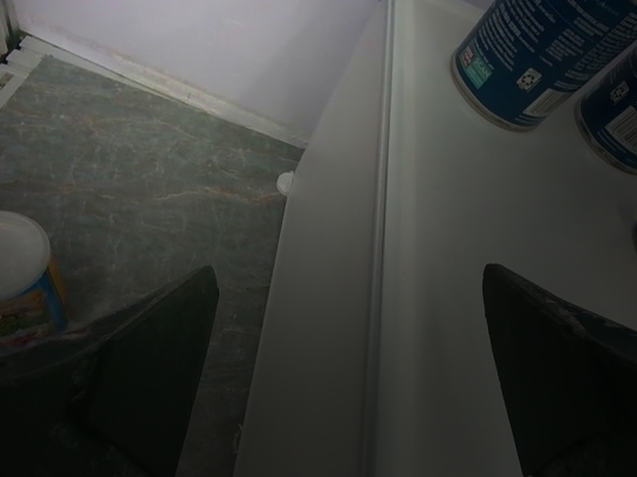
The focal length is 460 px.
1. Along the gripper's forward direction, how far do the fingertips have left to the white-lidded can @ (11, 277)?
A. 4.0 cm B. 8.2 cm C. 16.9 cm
B.
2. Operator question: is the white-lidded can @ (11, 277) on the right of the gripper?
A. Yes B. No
B.
